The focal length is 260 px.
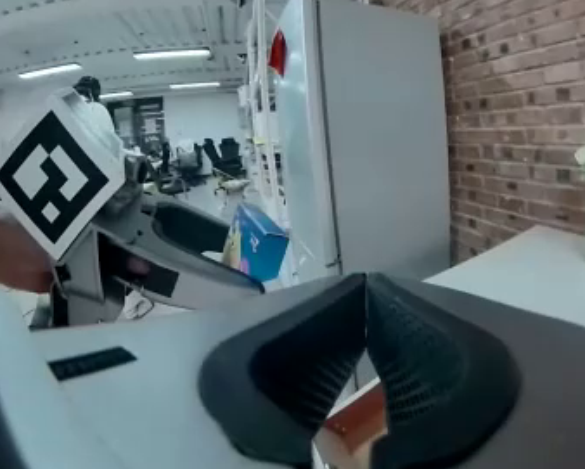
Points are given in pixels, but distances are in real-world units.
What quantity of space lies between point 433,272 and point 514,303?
62.7cm

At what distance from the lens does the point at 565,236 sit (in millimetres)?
504

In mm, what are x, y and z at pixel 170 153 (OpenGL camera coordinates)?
(-2167, 1283, -4470)

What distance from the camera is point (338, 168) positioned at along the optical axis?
29.55 inches

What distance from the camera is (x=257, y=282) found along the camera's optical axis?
190mm

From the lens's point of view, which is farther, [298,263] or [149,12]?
[149,12]

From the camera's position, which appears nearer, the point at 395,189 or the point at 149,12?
the point at 395,189

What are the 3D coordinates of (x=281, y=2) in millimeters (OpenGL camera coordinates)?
(-143, 1215, -1092)

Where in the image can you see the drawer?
[352, 424]

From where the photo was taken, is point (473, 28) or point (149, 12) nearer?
point (473, 28)

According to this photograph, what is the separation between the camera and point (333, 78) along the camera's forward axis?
653 millimetres

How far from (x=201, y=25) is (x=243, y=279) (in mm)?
4409

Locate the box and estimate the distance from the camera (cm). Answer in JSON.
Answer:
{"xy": [253, 243], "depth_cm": 19.5}

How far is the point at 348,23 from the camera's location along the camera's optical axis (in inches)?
23.57

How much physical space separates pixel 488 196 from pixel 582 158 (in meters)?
0.499

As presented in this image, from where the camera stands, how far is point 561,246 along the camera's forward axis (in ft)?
1.564

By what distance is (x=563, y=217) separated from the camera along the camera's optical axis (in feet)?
1.686

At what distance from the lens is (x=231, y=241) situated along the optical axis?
0.779ft

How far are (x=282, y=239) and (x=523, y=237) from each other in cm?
75.0
